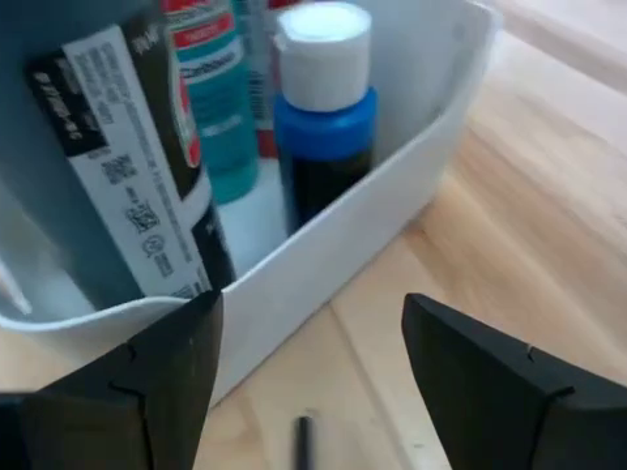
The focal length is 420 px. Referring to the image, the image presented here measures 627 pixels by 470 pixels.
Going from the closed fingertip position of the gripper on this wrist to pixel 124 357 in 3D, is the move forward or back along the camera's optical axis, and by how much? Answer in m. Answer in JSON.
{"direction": "back", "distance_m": 0.043}

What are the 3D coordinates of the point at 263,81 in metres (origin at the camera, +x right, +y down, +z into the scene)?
(-0.024, -0.071, 0.196)

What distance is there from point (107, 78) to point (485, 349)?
0.087m

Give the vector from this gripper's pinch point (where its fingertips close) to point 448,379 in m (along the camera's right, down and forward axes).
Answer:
(0.026, 0.010, -0.023)

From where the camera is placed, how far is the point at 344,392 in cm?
15.3

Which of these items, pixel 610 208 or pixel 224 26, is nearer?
pixel 224 26

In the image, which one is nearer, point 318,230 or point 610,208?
point 318,230

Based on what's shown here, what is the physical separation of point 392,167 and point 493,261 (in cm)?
7.7

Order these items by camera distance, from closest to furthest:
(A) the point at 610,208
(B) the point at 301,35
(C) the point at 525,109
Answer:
(B) the point at 301,35 < (A) the point at 610,208 < (C) the point at 525,109

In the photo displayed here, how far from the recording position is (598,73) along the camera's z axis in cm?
29.1

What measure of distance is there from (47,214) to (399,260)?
0.141m

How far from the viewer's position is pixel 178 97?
10.0 centimetres

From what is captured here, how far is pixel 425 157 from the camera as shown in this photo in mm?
163

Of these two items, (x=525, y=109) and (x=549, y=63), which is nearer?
(x=525, y=109)

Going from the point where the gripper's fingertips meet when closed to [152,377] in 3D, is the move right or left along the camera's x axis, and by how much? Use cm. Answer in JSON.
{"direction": "left", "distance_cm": 2.4}

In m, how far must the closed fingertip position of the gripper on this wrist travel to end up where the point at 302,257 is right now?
0.022

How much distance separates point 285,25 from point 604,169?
7.44 inches

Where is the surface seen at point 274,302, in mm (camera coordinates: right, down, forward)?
(-12, 21, 130)

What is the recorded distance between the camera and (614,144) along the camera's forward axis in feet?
0.793

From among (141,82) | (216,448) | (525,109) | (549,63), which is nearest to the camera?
(141,82)

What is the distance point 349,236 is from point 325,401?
0.059 meters

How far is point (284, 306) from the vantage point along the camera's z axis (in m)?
0.139

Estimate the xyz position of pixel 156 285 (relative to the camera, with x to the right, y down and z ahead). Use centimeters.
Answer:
(-4.4, 1.4, 11.4)

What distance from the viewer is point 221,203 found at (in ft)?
0.705

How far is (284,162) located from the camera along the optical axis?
154mm

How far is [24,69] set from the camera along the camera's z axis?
2.87 inches
